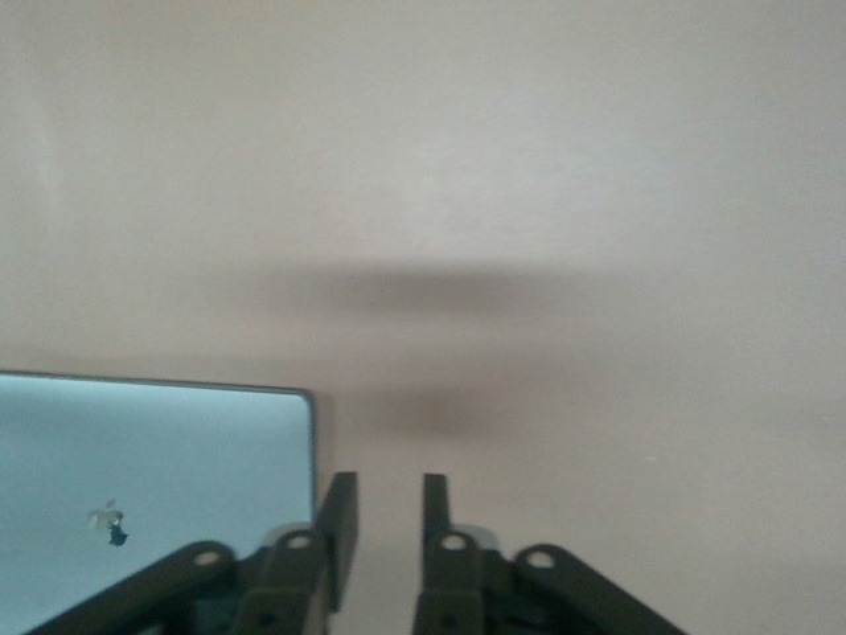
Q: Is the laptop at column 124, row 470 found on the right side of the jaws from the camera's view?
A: no
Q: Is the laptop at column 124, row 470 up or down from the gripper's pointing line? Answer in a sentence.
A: To aim directly at the laptop at column 124, row 470, the end effector must shift, in its own frame, down.
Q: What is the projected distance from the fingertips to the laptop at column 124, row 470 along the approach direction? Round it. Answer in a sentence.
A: Along the tool axis, the laptop at column 124, row 470 sits beyond the tool tip by 0.19 m.
